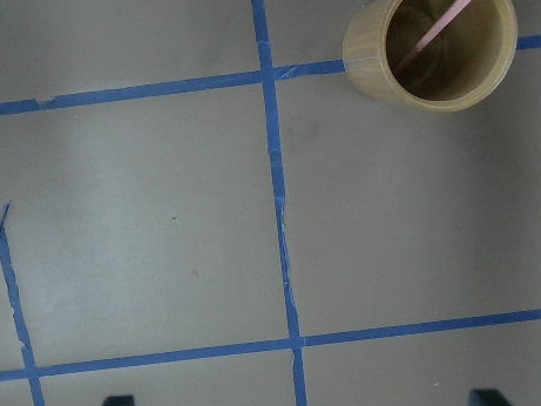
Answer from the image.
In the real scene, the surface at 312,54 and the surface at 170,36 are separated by 4.5 inches, point to point.
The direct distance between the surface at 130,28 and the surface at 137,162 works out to 4.2 inches.
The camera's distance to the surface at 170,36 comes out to 17.2 inches.
